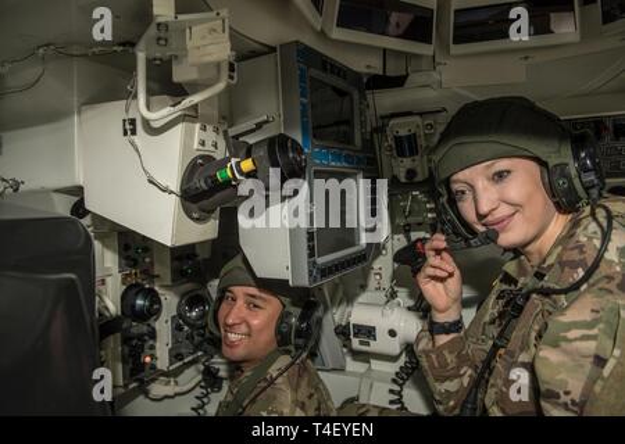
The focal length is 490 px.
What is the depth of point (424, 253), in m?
0.937
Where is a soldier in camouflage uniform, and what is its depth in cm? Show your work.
Location: (261, 350)
Endpoints: (228, 262), (289, 415)
Size in the image = √((289 − 228)² + (415 − 262)²) = 165 px
True size ≈ 33.4 cm
Depth = focal length × true size / size in the image = 490 × 33.4 / 165 = 99.2 cm
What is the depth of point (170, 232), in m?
0.802
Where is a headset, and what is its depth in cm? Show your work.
Location: (554, 163)
Endpoints: (431, 174), (597, 157)
Size in the image = √((597 − 431)² + (174 − 157)²) = 167 px
True size ≈ 25.6 cm
Depth = focal length × true size / size in the image = 490 × 25.6 / 167 = 75.1 cm
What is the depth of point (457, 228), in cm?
88.2
